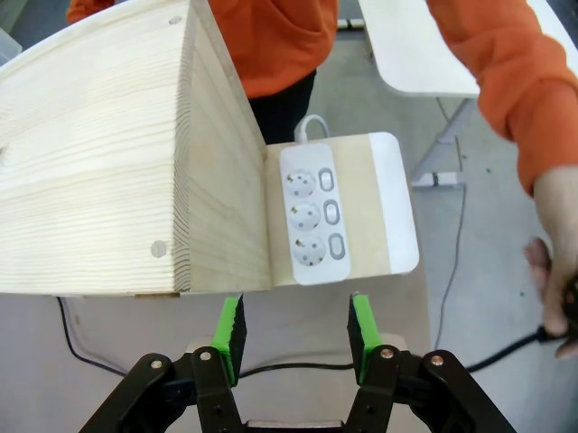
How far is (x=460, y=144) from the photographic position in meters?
1.408

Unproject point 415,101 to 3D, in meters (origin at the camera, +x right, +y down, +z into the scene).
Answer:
(0.645, -0.629, 1.505)

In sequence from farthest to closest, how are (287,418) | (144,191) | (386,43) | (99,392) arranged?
(386,43), (99,392), (287,418), (144,191)

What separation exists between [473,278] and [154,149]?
57.43 inches

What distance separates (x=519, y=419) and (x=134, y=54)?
187.4cm

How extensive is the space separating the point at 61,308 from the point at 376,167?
60.1 cm

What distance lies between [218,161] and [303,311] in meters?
0.302

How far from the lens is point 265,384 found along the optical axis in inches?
17.49

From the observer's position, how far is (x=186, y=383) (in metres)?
0.098

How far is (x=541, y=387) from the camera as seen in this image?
3.679 feet

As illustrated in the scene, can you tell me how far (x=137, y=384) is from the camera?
0.287 feet

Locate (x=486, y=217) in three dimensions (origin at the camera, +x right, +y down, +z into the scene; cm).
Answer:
(91.0, -3.1, 132.5)

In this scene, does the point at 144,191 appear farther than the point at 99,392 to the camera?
No

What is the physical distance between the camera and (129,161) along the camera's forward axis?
5.94 inches

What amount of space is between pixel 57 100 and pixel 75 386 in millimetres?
548

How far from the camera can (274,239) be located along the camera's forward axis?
43.1cm

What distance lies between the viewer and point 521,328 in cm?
119.9

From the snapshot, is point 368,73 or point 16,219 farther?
point 368,73

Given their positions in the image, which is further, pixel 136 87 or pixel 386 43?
pixel 386 43

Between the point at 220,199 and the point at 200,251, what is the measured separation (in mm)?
56

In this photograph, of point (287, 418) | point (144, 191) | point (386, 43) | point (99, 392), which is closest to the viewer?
point (144, 191)

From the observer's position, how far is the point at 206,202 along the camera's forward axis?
0.187m

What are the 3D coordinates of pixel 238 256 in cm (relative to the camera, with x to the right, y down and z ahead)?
(-4.1, 2.6, 26.0)
